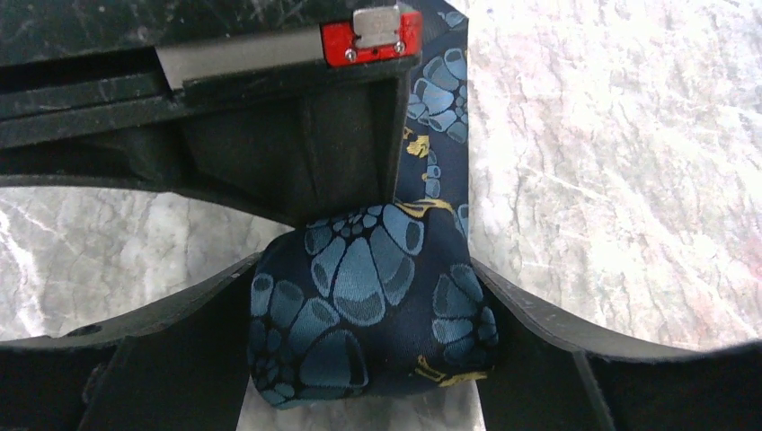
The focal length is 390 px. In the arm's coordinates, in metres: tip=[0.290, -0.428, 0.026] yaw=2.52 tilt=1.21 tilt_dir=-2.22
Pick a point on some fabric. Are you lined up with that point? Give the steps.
Fabric: at (374, 319)
Where the gripper would land, going straight down: (363, 268)
Offset right in the image ≈ 0.002 m
Offset up in the image ≈ -0.023 m
Image right, in the arm's axes = (cos(yaw), sin(yaw)) = (cos(2.52), sin(2.52)) = (-0.813, 0.582)
Image up, in the arm's axes = (-sin(yaw), cos(yaw)) = (-0.582, -0.813)
Move = offset right · image right + offset up · image up = 0.002 · (-0.813, 0.582) + (-0.023) · (-0.582, -0.813) = (0.012, 0.020) m
New position = tip + move = (0.290, -0.428) + (0.012, 0.020) = (0.302, -0.408) m
Distance to move = √(0.012² + 0.020²) = 0.023 m
Lined up (within 0.02 m)? 0.023 ≥ 0.02, so no
